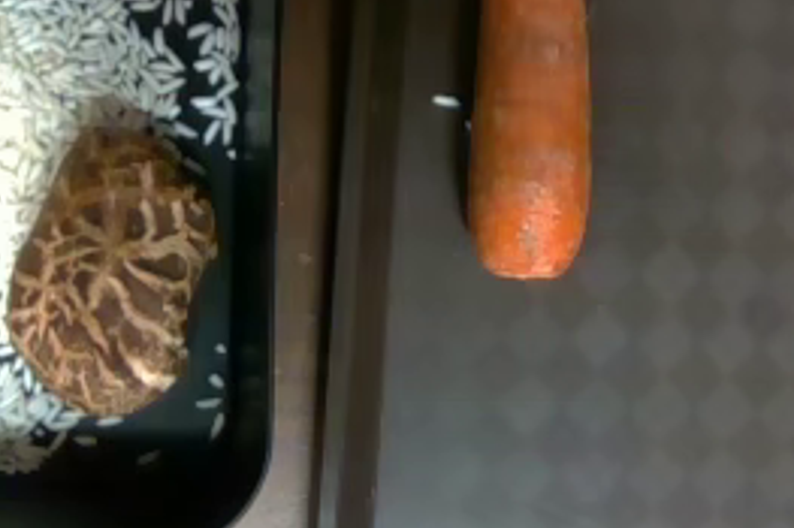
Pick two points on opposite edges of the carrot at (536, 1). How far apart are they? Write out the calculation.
True size ≈ 2.3 cm
Opposite edges: (481, 1), (581, 1)
Size in the image = 581 - 481 = 100 px
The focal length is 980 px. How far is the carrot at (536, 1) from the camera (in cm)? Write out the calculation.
Depth = focal length × true size / size in the image = 980 × 2.3 / 100 = 22.5 cm
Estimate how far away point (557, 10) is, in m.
0.23
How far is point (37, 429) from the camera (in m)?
0.23
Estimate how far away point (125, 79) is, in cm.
23.4
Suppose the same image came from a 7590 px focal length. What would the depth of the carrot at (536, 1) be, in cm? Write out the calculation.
Depth = focal length × true size / size in the image = 7590 × 2.3 / 100 = 174.6 cm
